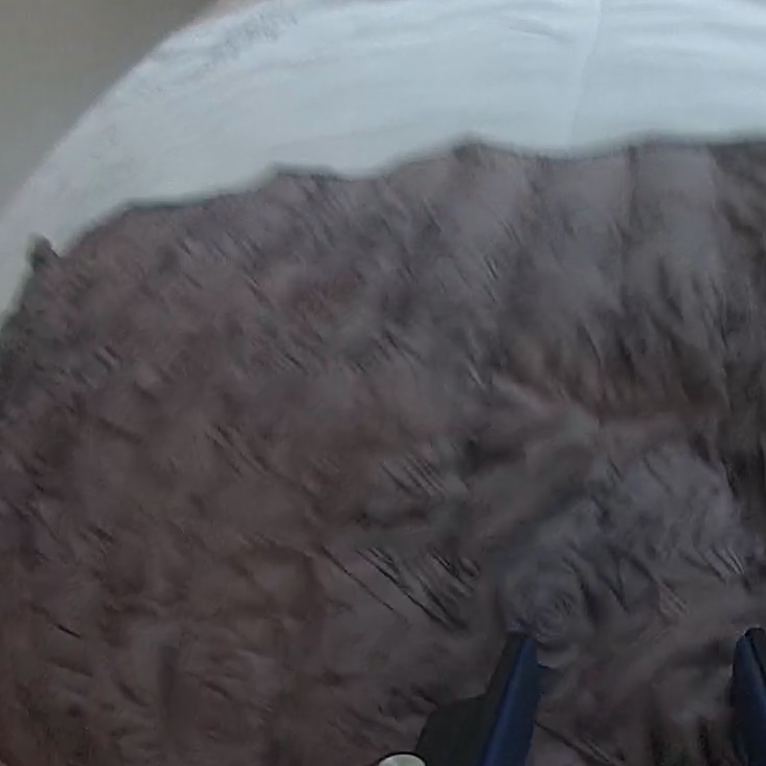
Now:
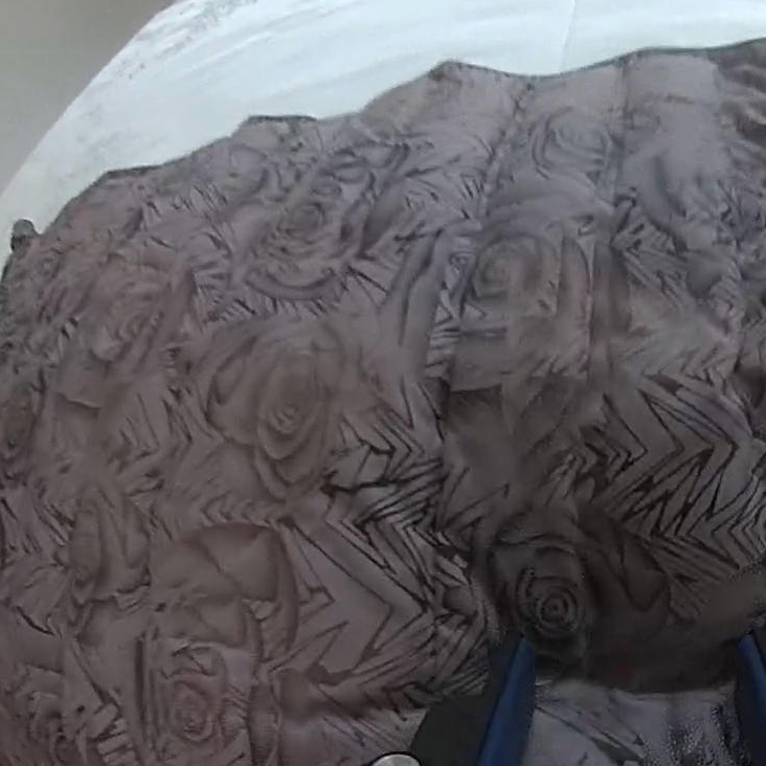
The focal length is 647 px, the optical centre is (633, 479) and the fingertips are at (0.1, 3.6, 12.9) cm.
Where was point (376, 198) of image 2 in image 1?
[412, 276]
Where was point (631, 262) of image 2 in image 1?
[636, 358]
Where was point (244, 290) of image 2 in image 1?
[291, 346]
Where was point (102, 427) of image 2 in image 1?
[146, 454]
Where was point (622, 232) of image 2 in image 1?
[628, 330]
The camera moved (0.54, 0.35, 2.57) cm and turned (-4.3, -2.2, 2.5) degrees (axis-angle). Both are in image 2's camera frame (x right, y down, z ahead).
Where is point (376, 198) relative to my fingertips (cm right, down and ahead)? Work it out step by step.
Match in image 1: (412, 276)
Lens distortion: too large to triangulate
Depth by eye ≈ 16.3 cm
Right of the camera ≈ -7.4 cm
Down from the camera ≈ -8.1 cm
Offset = (right, down, depth) - fingertips = (-7.4, -8.1, 16.3) - (0.1, 3.6, 12.9) = (-7.5, -11.7, 3.4) cm
Would closing now pinch that exact spot? no
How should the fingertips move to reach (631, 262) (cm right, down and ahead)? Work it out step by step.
Match in image 1: (636, 358)
Lens distortion: too large to triangulate
Depth by eye ≈ 13.8 cm
Right of the camera ≈ -0.1 cm
Down from the camera ≈ -4.8 cm
Offset = (right, down, depth) - fingertips = (-0.1, -4.8, 13.8) - (0.1, 3.6, 12.9) = (-0.2, -8.4, 0.9) cm
Would closing now pinch that exact spot? no
